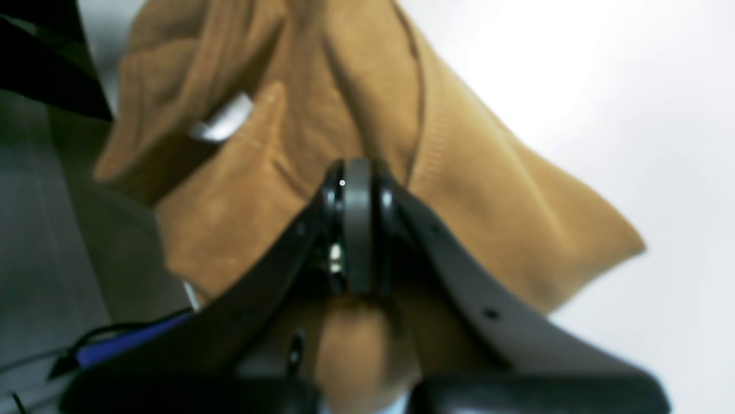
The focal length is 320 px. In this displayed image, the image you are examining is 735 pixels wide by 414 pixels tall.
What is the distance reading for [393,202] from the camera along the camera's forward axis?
91 millimetres

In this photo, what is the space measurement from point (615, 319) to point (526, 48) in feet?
0.418

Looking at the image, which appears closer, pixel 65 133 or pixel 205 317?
pixel 205 317

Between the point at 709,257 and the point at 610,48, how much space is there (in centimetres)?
9.8

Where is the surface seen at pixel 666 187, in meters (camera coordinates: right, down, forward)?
(0.127, -0.009, 0.132)

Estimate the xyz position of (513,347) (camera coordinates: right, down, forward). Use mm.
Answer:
(23, 22, 49)

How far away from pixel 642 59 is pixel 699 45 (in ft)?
0.072

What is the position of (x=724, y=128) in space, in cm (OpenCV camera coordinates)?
(14.9, -3.3, 12.8)

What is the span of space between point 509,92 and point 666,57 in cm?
6.5

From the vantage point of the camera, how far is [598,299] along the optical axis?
14.0cm

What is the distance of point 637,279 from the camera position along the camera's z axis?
13.5cm

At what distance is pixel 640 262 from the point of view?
0.442 ft

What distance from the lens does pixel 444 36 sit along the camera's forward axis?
15.1cm

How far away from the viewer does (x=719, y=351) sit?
5.09 inches

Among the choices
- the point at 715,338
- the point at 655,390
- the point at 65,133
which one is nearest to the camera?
the point at 655,390

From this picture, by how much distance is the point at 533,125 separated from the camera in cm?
14.3

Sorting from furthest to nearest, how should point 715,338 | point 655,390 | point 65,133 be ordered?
point 65,133 → point 715,338 → point 655,390

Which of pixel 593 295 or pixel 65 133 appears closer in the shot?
pixel 593 295

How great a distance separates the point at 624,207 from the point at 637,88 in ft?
0.169

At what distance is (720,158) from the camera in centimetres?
12.9

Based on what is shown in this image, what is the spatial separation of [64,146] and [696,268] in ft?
5.089

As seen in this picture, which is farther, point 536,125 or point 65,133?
point 65,133

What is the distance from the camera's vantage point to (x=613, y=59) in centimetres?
13.6
